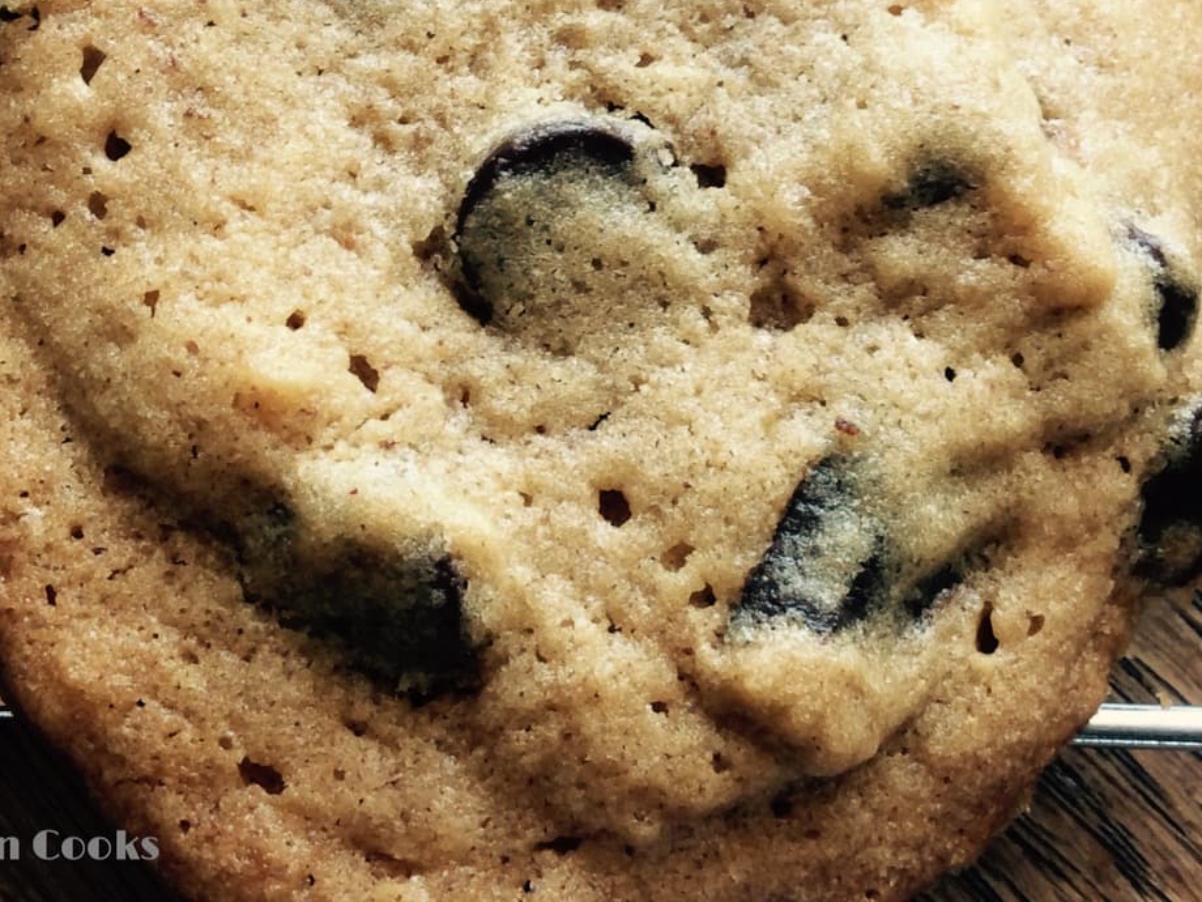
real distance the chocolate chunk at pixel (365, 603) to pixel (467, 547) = 6 mm
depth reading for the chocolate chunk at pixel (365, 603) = 136 mm
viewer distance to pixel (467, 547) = 136 mm
